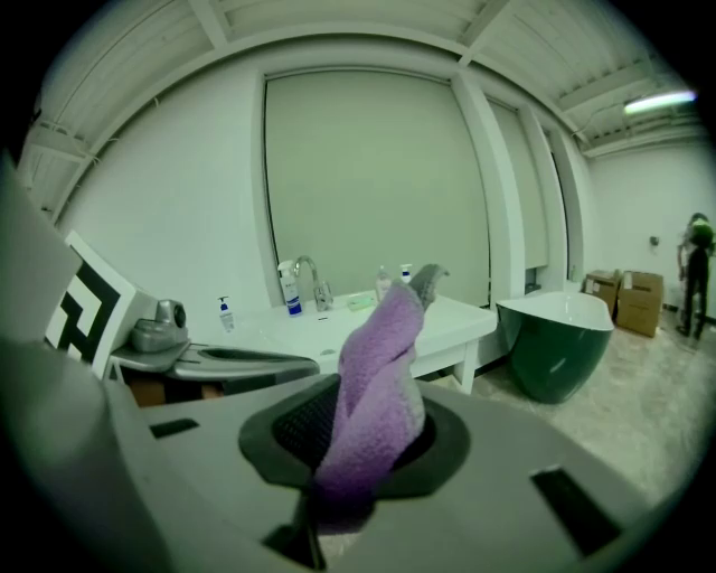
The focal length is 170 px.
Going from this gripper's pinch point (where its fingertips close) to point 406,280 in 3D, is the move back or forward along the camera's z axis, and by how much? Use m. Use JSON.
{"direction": "forward", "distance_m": 0.575}

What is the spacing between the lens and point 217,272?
28.03 inches

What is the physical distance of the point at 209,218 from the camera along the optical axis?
2.176 ft

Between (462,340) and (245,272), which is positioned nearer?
(462,340)

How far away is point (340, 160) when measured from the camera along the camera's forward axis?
87.0 cm

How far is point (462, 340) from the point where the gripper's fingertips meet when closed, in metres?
0.39

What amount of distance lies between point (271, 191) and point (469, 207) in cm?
133.9

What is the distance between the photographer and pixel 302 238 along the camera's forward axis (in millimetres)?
921

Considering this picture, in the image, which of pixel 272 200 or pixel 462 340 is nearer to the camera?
pixel 462 340

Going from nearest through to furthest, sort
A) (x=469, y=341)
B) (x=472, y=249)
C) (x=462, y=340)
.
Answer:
(x=462, y=340)
(x=469, y=341)
(x=472, y=249)

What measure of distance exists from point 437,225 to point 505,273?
64.8 cm

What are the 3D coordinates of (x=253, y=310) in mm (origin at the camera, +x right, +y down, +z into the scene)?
(-536, 116, 767)

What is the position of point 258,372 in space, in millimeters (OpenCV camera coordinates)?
(-61, 51, 88)

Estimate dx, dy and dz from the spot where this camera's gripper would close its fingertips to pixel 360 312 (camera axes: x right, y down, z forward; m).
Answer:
(0.011, 0.054, 0.602)

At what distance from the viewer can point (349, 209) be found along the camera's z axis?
93.2 centimetres

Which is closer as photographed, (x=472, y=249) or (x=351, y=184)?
(x=351, y=184)

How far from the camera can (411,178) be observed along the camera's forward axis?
0.95 metres

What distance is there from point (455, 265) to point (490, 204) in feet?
1.91

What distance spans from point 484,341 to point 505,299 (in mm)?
383

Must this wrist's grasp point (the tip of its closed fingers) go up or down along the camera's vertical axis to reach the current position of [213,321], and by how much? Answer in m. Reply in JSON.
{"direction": "down", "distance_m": 0.134}

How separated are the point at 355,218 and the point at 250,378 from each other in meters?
0.98

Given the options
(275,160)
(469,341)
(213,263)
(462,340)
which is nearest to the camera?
(462,340)

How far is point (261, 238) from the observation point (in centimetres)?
76.4

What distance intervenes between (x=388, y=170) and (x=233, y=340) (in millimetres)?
1190

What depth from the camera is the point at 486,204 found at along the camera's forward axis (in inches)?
41.97

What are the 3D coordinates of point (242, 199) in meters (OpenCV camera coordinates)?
(-0.578, -0.432, 0.678)

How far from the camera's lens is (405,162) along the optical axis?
0.93 m
